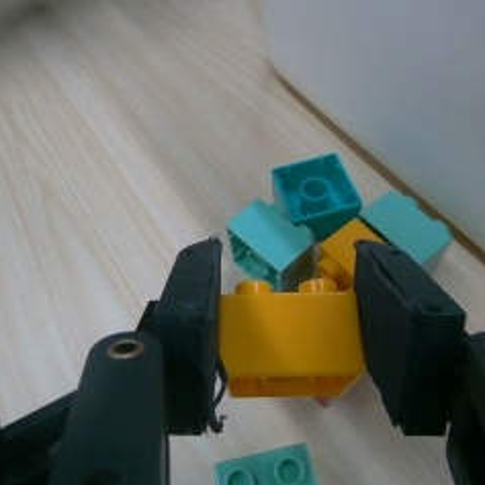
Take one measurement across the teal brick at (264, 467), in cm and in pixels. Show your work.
True span ~ 3.1 cm
Edges: (215, 467), (312, 467)
Span in the image = 312 - 215 = 97 px
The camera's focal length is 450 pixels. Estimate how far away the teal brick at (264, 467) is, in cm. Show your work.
Depth = focal length * true span / span in the image = 450 * 3.1 / 97 = 14.4 cm
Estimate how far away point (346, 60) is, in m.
0.193
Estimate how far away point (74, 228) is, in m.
0.224
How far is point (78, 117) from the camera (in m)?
0.268
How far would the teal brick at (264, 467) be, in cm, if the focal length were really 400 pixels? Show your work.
Depth = focal length * true span / span in the image = 400 * 3.1 / 97 = 12.8 cm
